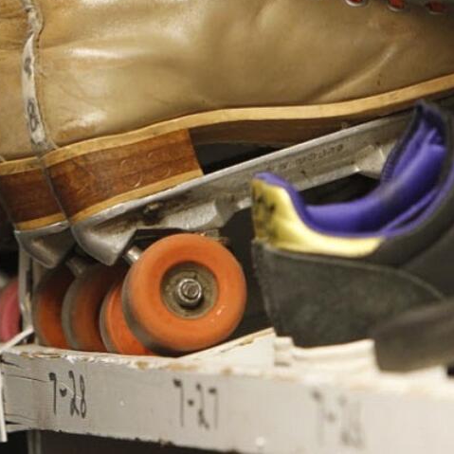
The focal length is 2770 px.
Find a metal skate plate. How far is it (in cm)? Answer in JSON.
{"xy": [288, 164], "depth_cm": 140.5}
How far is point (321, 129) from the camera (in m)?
1.42
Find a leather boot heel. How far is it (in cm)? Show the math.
Location: (118, 170)
Edge pixels: (52, 185), (194, 154)
Size in pixels = √((194 - 52)² + (185 - 154)²) = 145 px
True size ≈ 7.4 cm
Depth = focal length · true size / size in pixels = 2770 · 7.4 / 145 = 141.4 cm
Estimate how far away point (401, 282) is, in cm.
127.3
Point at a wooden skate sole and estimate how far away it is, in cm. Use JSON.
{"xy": [175, 137], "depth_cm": 140.9}
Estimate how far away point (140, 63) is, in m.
1.41
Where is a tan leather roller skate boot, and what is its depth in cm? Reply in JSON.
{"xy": [202, 61], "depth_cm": 140.7}
